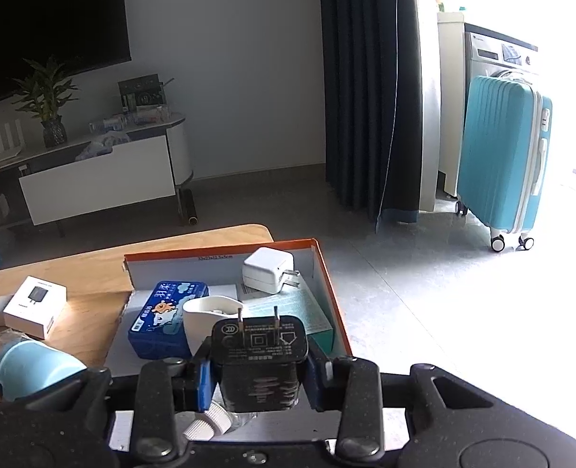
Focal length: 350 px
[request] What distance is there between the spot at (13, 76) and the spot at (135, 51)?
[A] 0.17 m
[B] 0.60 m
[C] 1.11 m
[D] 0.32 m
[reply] [B] 0.60 m
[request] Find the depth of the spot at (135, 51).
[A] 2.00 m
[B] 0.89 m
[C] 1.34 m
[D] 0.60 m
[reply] [C] 1.34 m
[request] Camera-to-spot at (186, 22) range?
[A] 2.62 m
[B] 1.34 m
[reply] [B] 1.34 m
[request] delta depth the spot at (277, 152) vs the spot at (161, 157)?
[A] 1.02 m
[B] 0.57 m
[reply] [B] 0.57 m
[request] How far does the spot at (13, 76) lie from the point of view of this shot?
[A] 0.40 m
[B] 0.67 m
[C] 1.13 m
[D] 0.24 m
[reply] [C] 1.13 m
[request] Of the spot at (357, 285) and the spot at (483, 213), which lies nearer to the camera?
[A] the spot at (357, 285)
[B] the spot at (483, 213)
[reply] [A] the spot at (357, 285)
